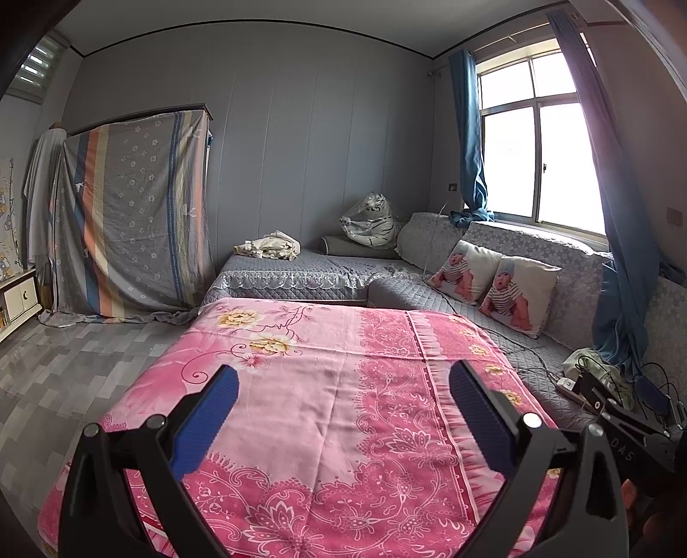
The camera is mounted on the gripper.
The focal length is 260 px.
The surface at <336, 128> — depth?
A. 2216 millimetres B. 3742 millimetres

A

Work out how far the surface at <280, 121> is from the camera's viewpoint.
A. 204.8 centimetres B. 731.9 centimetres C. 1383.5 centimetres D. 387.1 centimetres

A

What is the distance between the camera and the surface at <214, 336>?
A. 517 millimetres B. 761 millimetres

A

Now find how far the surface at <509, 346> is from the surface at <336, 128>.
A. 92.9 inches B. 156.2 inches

A

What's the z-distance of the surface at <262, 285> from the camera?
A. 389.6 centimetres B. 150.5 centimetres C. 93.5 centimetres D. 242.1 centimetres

B

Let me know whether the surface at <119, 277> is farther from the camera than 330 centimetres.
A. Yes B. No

B

